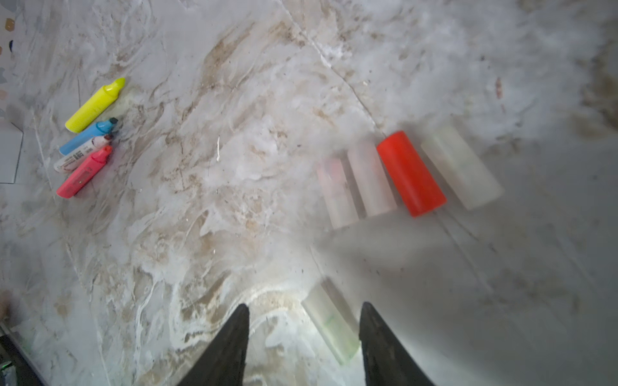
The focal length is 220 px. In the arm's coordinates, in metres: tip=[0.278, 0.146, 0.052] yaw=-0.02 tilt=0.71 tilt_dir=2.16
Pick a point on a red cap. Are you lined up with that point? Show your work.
Red cap: at (423, 197)
Spot straight below the gripper: (334, 289)
Offset right in the picture ~ 0.048 m
Offset up in the picture ~ 0.049 m
Picture right, in the arm's axes = (cos(yaw), sin(yaw)) = (cos(-0.02), sin(-0.02)) = (1.000, -0.020)
Picture up, in the arm's axes = (-sin(yaw), cos(yaw)) = (0.020, 1.000)
Move = offset right * picture right + offset up * picture up = 0.048 * (1.000, -0.020) + 0.049 * (0.020, 1.000) = (0.049, 0.048) m
Goal = tip + move = (0.278, 0.146) + (0.049, 0.048) = (0.327, 0.194) m
Length of the move = sqrt(0.049**2 + 0.048**2) = 0.069 m
Lined up (within 0.02 m)? 0.069 >= 0.02, so no
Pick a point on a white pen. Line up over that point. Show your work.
White pen: at (67, 164)
Spot straight below the gripper: (334, 289)
Offset right in the picture ~ -0.338 m
Offset up in the picture ~ 0.096 m
Picture right, in the arm's axes = (cos(yaw), sin(yaw)) = (cos(-0.02), sin(-0.02)) = (1.000, -0.020)
Picture up, in the arm's axes = (-sin(yaw), cos(yaw)) = (0.020, 1.000)
Move = offset right * picture right + offset up * picture up = -0.338 * (1.000, -0.020) + 0.096 * (0.020, 1.000) = (-0.336, 0.103) m
Goal = tip + move = (0.278, 0.146) + (-0.336, 0.103) = (-0.058, 0.249) m
Length of the move = sqrt((-0.336)**2 + 0.103**2) = 0.351 m
Lined up before the move (within 0.02 m)? 0.351 >= 0.02, so no
